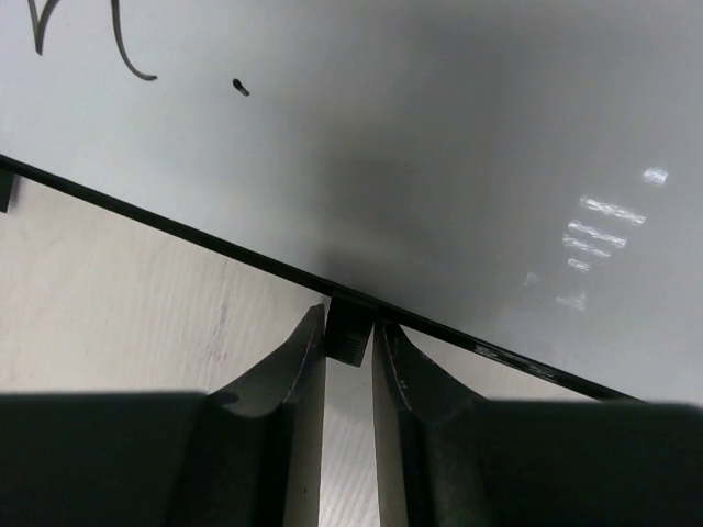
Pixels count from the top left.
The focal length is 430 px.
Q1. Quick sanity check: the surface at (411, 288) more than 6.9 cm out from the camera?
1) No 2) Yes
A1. 2) Yes

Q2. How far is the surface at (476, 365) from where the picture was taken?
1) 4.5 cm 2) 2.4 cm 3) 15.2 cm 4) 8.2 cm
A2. 3) 15.2 cm

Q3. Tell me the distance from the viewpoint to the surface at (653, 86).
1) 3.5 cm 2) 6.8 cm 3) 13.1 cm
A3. 3) 13.1 cm

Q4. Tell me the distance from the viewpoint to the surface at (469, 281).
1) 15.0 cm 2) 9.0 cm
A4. 1) 15.0 cm

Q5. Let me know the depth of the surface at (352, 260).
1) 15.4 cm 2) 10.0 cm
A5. 1) 15.4 cm

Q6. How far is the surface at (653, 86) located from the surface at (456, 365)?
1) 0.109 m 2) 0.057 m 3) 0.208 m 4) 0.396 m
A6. 1) 0.109 m

